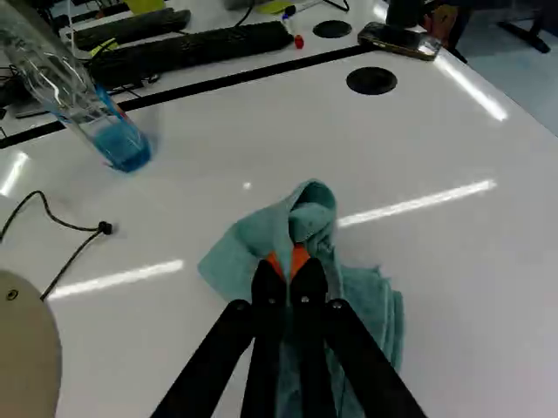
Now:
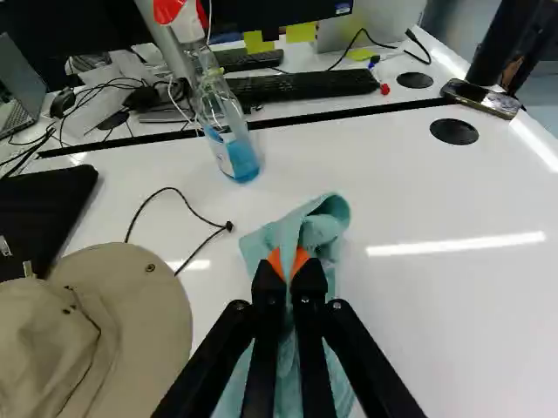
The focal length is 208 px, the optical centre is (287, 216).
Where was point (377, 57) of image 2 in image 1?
[291, 8]
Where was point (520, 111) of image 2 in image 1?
[442, 50]
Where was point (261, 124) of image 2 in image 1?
[155, 97]
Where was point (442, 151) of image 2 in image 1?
[361, 104]
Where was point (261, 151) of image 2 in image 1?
[154, 130]
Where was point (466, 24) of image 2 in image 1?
out of view
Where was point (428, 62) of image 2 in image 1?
[346, 8]
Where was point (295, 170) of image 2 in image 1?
[194, 147]
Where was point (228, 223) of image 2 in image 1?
[103, 224]
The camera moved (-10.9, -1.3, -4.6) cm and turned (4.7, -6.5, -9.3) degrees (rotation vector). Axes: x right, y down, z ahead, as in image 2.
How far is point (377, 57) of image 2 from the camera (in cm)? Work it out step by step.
Same point in image 1: (291, 8)
Lens distortion: small
Without the rotation = (291, 8) rotated by (-4.7, 6.5, 9.3) degrees = (344, 41)
Shift in x = 344 - 377 = -33 px
Pixels from centre = 344 - 287 = 57 px
Depth = (focal length × move right - pixels from centre × move ahead) / shift = (208 × (-10.9) - 57 × (-4.6)) / (-33) = (-2267.2 - (-262.2)) / (-33) = -2005 / (-33) = 60.8 cm
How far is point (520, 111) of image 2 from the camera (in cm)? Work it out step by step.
Same point in image 1: (442, 50)
Lens distortion: too large to triangulate
Depth ≈ 44.3 cm
